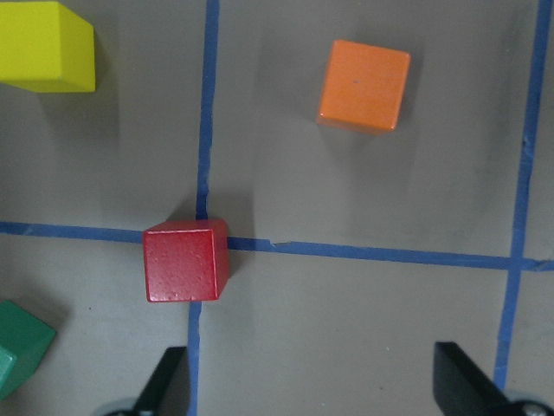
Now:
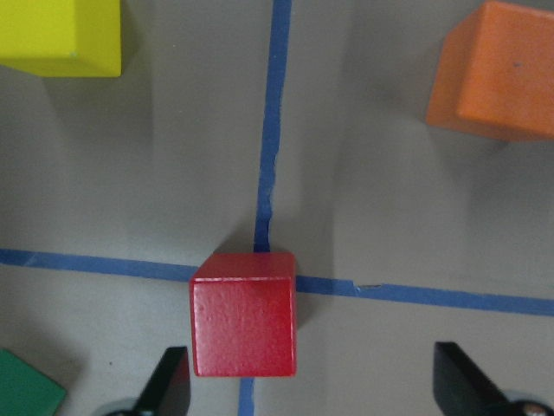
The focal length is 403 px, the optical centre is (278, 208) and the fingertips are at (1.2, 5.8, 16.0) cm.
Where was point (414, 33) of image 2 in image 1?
[305, 59]
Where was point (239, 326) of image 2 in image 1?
[177, 265]
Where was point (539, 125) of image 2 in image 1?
[373, 121]
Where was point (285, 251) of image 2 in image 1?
[218, 218]
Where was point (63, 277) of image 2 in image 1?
[53, 243]
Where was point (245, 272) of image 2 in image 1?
[183, 227]
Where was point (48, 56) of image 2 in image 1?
[42, 79]
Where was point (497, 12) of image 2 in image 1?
[342, 47]
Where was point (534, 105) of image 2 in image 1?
[368, 108]
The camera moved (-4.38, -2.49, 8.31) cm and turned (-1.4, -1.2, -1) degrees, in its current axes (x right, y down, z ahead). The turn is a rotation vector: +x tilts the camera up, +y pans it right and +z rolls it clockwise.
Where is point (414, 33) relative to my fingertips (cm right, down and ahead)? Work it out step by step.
Same point in image 1: (305, 59)
Lens distortion: small
With the camera's turn undone = (305, 59) rotated by (1.4, 1.2, 1) degrees = (316, 48)
Disparity in x = 316 - 414 = -98 px
Pixels from centre = 316 - 278 = 38 px
Depth = (focal length × move right - pixels from centre × move ahead) / disparity = (403 × (-4.38) - 38 × 8.31) / (-98) = (-1765.14 - 315.78) / (-98) = -2080.92 / (-98) = 21.2 cm
Right of the camera = (x - centre x) × depth / focal length = (414 - 278) × 21.2 / 403 = 7.2 cm
Down from the camera = (y - centre y) × depth / focal length = (33 - 208) × 21.2 / 403 = -9.2 cm
From the fingertips = (right, down, depth) - fingertips = (7.2, -9.2, 21.2) - (1.2, 5.8, 16.0) = (6.0, -15.0, 5.2) cm
Between the fingers? no
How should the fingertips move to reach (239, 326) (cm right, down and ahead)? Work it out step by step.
Same point in image 1: (177, 265)
Lens distortion: small
With the camera's turn undone = (177, 265) rotated by (1.4, 1.2, 1) degrees = (185, 253)
Disparity in y = 253 - 326 = -73 px
Pixels from centre = 253 - 208 = 45 px
Depth = (focal length × move down - pixels from centre × move ahead) / disparity = (403 × (-2.49) - 45 × 8.31) / (-73) = (-1003.47 - 373.95) / (-73) = -1377.42 / (-73) = 18.9 cm
Right of the camera = (x - centre x) × depth / focal length = (239 - 278) × 18.9 / 403 = -1.8 cm
Down from the camera = (y - centre y) × depth / focal length = (326 - 208) × 18.9 / 403 = 5.5 cm
From the fingertips = (right, down, depth) - fingertips = (-1.8, 5.5, 18.9) - (1.2, 5.8, 16.0) = (-3.0, -0.3, 2.9) cm
Between the fingers? no
